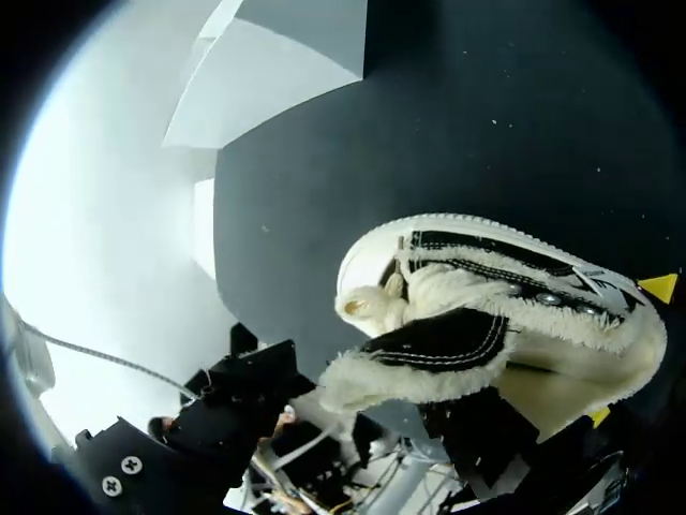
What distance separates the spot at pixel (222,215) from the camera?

365 mm from the camera.

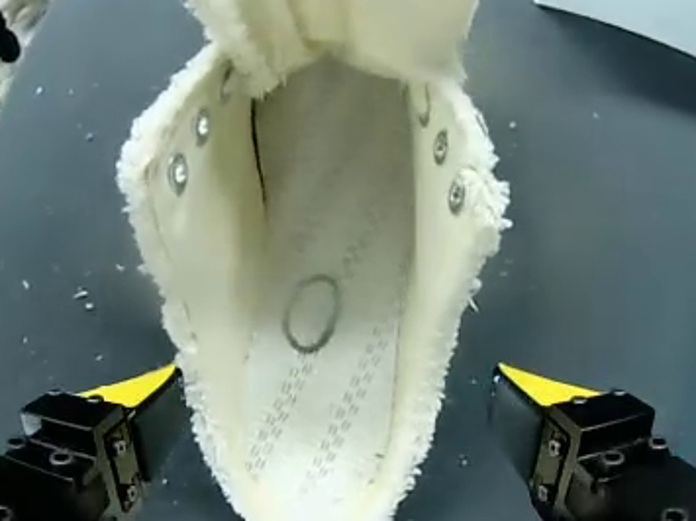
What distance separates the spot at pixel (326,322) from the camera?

170 mm from the camera.

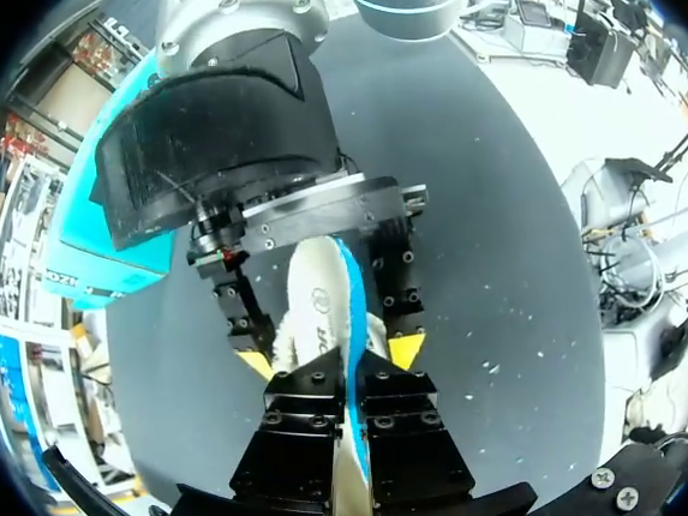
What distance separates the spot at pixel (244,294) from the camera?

140 mm from the camera.

